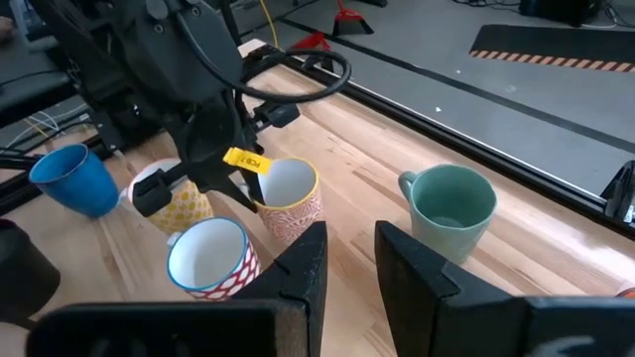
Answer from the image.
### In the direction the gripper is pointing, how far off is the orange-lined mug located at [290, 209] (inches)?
Close to 8.8 in.

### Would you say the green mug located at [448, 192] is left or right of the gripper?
My answer: right.

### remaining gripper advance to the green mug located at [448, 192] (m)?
It's 0.266 m.

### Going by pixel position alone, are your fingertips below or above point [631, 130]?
The fingertips appear below point [631, 130] in the photo.

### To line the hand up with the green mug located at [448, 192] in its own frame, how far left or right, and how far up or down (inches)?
In the tool frame, pointing the fingers straight at the green mug located at [448, 192] calls for a shift of 5.5 in right and 3.8 in down.

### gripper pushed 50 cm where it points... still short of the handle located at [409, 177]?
no

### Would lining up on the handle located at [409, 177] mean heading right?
yes

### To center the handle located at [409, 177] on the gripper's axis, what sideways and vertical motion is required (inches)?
To center the handle located at [409, 177] on the tool axis, the gripper moves 3.6 in right and 3.1 in down.

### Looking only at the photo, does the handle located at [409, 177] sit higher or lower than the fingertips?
The handle located at [409, 177] is higher in the photo.

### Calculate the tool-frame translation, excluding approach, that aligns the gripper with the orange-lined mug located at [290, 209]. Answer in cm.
The gripper should go 4.8 cm left and 10.0 cm down.

